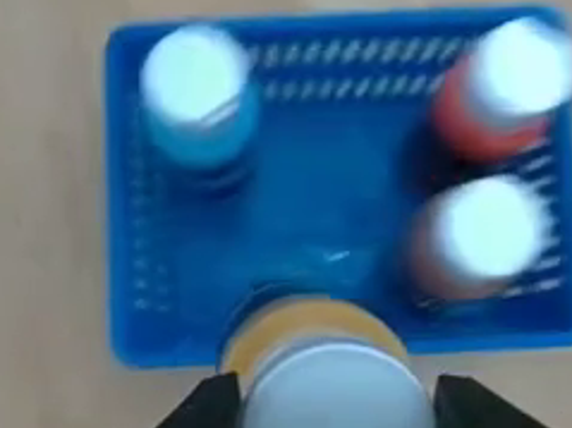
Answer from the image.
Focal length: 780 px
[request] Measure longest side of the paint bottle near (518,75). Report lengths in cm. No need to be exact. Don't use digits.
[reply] Five centimetres.
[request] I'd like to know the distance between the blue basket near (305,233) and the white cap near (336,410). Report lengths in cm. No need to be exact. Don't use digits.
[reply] Twenty-one centimetres.
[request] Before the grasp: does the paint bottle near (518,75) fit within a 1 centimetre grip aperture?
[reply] No.
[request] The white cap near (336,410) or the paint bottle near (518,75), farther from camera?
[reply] The paint bottle.
